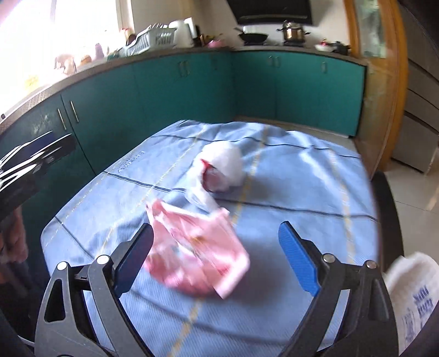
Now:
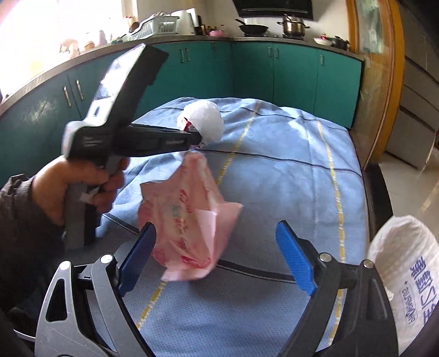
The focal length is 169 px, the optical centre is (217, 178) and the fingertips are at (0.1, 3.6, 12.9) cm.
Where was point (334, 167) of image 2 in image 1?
[349, 214]
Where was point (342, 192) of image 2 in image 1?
[357, 246]
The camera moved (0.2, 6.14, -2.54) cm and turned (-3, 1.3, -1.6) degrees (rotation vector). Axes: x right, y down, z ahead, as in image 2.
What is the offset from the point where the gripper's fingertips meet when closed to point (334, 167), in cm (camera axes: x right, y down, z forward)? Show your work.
Match in image 1: (349, 214)
Lens distortion: too large to triangulate
Depth by eye ≈ 21.1 cm
Right of the camera ≈ 17.6 cm
Down from the camera ≈ -1.5 cm
Offset = (right, down, depth) - fingertips = (17.6, -1.5, 21.1) - (0.1, 3.6, 12.9) = (17.5, -5.1, 8.2) cm
If I closed now, would that point be between the fingertips? no
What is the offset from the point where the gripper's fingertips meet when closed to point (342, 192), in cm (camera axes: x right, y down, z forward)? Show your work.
Match in image 1: (357, 246)
Lens distortion: too large to triangulate
Depth by eye ≈ 17.7 cm
Right of the camera ≈ 16.3 cm
Down from the camera ≈ 1.8 cm
Offset = (right, down, depth) - fingertips = (16.3, 1.8, 17.7) - (0.1, 3.6, 12.9) = (16.2, -1.8, 4.8) cm
If I closed now, would that point be between the fingertips? no
